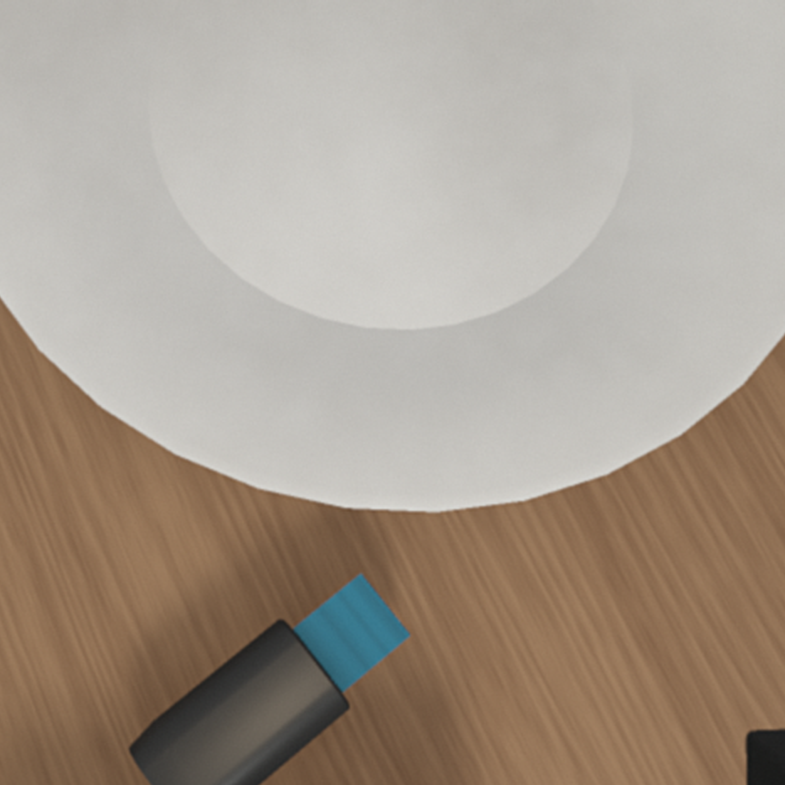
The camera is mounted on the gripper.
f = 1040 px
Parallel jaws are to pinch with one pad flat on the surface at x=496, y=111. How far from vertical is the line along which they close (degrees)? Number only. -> 0
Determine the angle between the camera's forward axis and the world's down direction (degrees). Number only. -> 17
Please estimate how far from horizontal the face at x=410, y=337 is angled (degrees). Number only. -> 22
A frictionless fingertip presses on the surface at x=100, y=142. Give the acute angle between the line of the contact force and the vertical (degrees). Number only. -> 23
